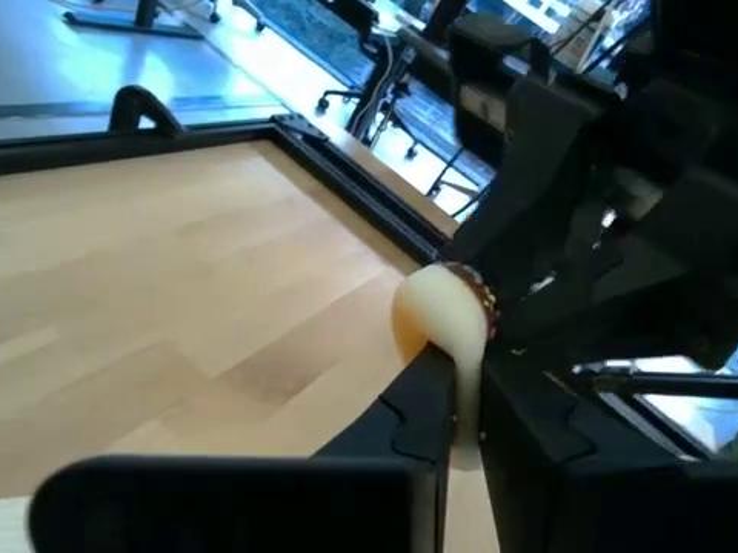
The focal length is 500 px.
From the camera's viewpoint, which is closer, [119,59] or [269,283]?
[269,283]

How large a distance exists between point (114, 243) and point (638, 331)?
40.8cm

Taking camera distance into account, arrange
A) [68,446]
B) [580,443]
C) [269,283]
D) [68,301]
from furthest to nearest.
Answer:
[269,283], [68,301], [68,446], [580,443]

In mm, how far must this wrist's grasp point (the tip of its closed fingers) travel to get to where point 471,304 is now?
15

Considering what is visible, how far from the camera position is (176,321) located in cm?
39.3

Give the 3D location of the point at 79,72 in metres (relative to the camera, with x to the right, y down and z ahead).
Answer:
(-1.200, -0.847, 2.162)

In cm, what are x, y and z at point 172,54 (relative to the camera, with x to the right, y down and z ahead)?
(-103.9, -118.5, 273.8)

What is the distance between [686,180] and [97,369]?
34.3 centimetres

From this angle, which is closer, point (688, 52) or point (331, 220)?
point (688, 52)

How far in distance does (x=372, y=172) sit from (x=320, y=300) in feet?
1.19

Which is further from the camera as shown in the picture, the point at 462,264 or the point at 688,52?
the point at 688,52

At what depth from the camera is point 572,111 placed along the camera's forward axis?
14.6cm

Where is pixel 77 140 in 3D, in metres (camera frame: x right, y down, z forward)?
(-0.271, -0.127, 0.485)

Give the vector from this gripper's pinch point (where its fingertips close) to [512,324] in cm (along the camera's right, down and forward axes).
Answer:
(1.8, -0.7, 1.8)

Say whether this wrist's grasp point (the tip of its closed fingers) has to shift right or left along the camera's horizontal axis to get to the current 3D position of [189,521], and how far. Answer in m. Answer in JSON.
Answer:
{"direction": "left", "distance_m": 0.032}

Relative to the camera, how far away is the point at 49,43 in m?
2.24

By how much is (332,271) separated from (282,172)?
187 millimetres

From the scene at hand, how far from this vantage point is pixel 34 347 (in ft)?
1.07

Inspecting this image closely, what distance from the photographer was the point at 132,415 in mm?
321

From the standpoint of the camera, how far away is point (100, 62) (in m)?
2.32

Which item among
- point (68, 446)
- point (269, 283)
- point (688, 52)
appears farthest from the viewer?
point (269, 283)

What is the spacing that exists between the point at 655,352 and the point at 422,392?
98mm

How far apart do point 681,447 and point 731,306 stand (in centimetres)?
54.5

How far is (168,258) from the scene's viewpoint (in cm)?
44.1

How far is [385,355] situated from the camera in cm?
48.2

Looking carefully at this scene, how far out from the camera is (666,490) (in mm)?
41

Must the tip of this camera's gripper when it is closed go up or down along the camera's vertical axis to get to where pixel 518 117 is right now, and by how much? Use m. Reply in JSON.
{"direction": "up", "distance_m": 0.071}
